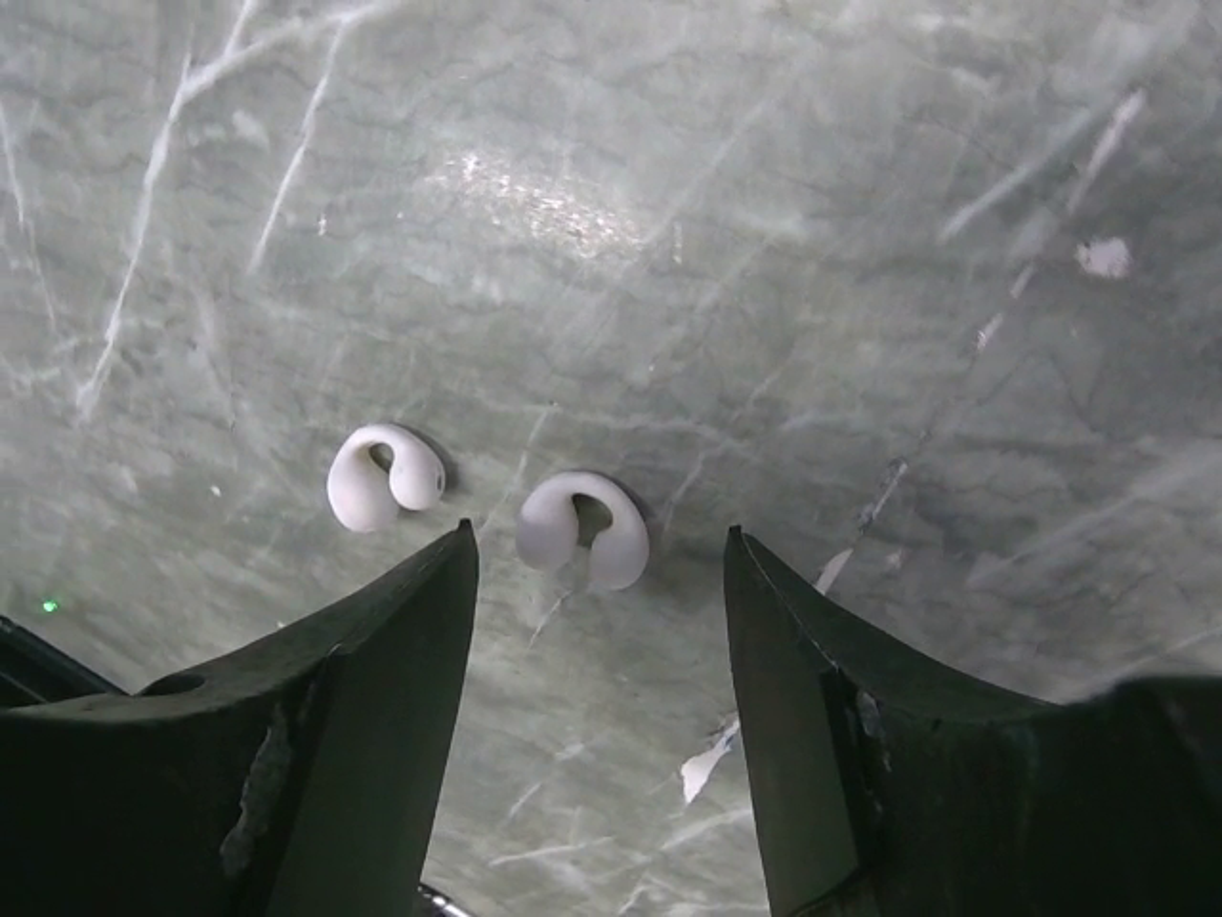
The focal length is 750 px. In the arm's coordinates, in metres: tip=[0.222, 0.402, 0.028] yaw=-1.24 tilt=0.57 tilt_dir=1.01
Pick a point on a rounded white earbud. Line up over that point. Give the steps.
Rounded white earbud: pixel (548, 514)
Spot straight below the gripper: (611, 531)
Offset right in the image ≈ -0.013 m
Offset up in the image ≈ 0.003 m
Image right, in the arm's axes = (cos(yaw), sin(yaw)) = (cos(-1.24), sin(-1.24)) = (0.325, -0.946)
Image up, in the arm's axes = (-sin(yaw), cos(yaw)) = (0.946, 0.325)
Move = offset right × image right + offset up × image up = -0.013 × (0.325, -0.946) + 0.003 × (0.946, 0.325) = (-0.001, 0.013) m
Goal = tip + move = (0.222, 0.402) + (-0.001, 0.013) = (0.221, 0.415) m
Length of the move = √((-0.001)² + 0.013²) = 0.013 m
Lined up before the move (within 0.02 m)? 0.013 < 0.02, so yes
